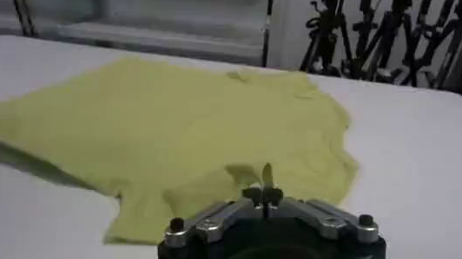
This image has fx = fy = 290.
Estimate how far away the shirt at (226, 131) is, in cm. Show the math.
True span ≈ 44.5 cm
Endpoints: (50, 170), (341, 106)
Span in the image = √((341 - 50)² + (170 - 106)²) = 298 px
Depth = focal length · true span / span in the image = 290 · 44.5 / 298 = 43.3 cm
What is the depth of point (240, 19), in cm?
144.9
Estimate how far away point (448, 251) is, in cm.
25.8
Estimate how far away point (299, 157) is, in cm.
36.7
